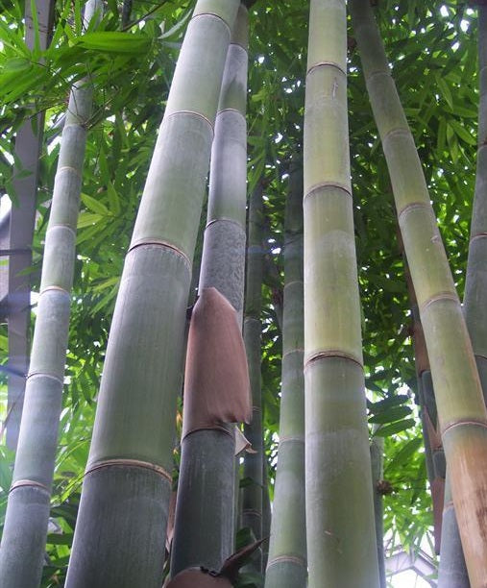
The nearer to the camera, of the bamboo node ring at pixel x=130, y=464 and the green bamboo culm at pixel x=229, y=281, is the bamboo node ring.
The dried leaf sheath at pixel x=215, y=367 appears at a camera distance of seven feet.
